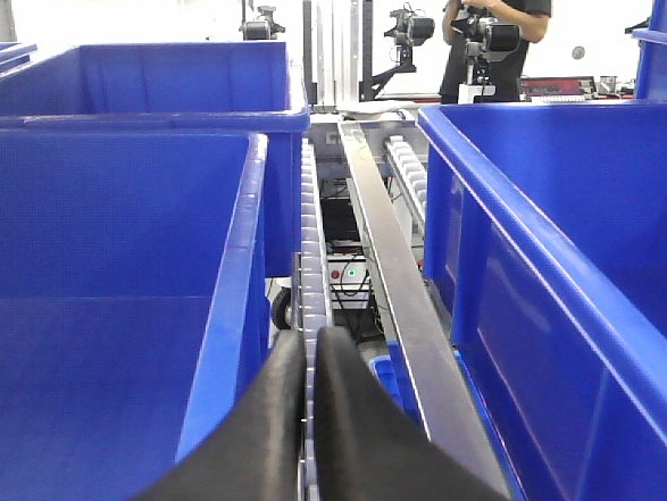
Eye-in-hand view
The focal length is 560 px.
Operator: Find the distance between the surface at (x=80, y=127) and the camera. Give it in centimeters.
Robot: 44.5
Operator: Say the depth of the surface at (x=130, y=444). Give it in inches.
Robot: 14.3
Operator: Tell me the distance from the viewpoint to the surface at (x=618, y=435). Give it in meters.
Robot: 0.228
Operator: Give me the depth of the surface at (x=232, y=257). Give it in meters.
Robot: 0.279
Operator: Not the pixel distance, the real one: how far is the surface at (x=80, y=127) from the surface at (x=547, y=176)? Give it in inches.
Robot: 16.2
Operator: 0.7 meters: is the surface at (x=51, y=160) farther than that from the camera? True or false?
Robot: False
